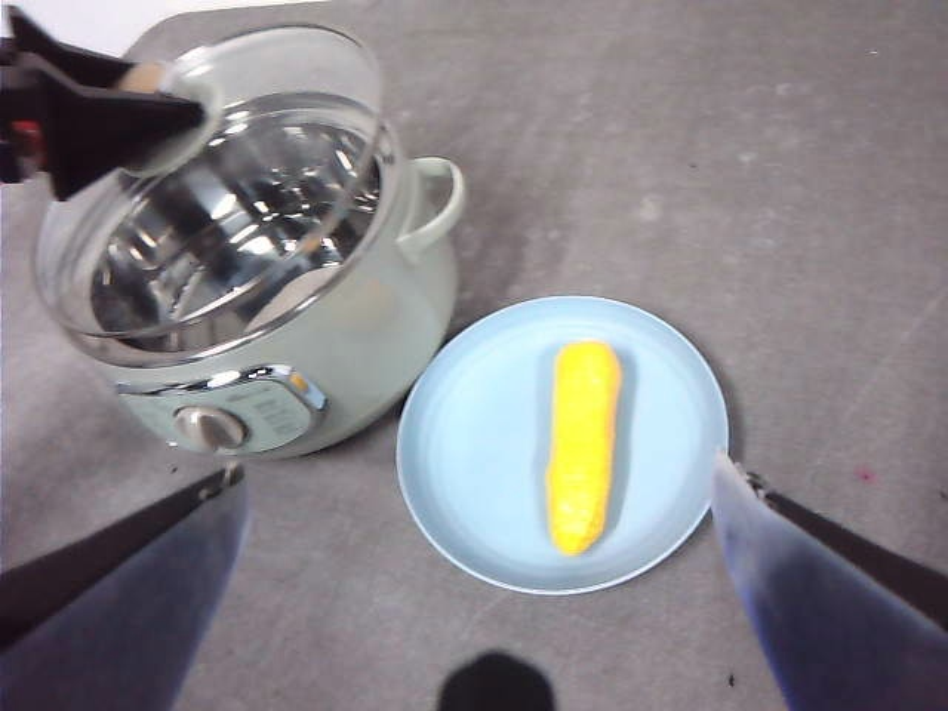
State whether the lid lies to the right or left of the plate near <458, 430> as seen in the image.
Answer: left
Would the gripper's fingertips pass the lid on a forward move of 0.8 m? (yes/no)
Answer: yes
Are the robot's fingers to the left of the steamer? (yes/no)
Answer: no
In relation to the corn, is the steamer right or left in the image?
Answer: left
Should the plate near <458, 430> go down or up in the frame in order to reach the lid?
Answer: up
In this photo, which way must the corn travel vertically to reach the lid: up or down?
Answer: up
